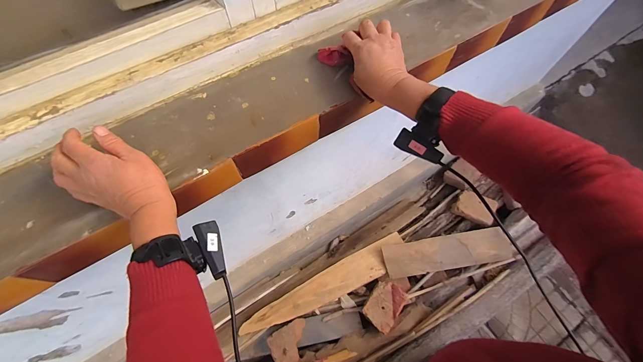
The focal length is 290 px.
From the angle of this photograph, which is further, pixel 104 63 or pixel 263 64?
pixel 263 64

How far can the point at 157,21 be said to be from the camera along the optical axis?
426mm

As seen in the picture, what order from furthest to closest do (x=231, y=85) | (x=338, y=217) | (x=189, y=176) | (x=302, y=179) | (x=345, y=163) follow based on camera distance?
(x=338, y=217) > (x=345, y=163) > (x=302, y=179) > (x=231, y=85) > (x=189, y=176)

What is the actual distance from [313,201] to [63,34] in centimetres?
69.0

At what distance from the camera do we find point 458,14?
0.566 meters

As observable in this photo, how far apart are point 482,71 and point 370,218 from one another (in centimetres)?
81.7

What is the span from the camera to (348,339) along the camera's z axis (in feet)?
3.455

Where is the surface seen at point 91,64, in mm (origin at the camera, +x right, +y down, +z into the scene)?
(-322, -163, 412)

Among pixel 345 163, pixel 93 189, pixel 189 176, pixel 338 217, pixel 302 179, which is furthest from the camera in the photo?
pixel 338 217

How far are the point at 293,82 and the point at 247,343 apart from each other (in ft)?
3.118

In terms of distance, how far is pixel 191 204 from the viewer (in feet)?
1.321

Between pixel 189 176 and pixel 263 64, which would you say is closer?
pixel 189 176

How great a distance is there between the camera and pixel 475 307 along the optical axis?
1053mm

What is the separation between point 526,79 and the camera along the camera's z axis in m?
1.259

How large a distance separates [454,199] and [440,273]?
1.094 ft

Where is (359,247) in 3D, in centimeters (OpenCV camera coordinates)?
(15.9, 27.6, 122.2)

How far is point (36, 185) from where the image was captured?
0.409m

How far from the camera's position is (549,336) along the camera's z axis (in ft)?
4.155

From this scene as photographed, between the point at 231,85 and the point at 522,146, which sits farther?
the point at 231,85

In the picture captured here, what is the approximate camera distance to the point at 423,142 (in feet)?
1.360

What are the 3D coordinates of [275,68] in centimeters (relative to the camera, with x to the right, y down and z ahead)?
(-7.8, -19.2, 50.2)

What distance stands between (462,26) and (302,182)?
1.680 ft

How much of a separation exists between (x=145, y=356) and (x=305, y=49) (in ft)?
1.604
